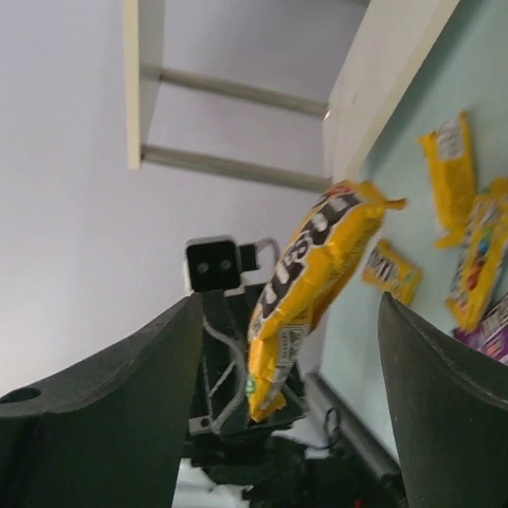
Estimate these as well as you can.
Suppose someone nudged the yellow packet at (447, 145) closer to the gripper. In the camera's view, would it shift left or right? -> left
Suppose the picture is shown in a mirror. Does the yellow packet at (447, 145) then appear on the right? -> no
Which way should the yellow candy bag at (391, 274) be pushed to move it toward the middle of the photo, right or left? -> left
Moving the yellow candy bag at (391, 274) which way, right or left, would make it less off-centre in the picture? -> left
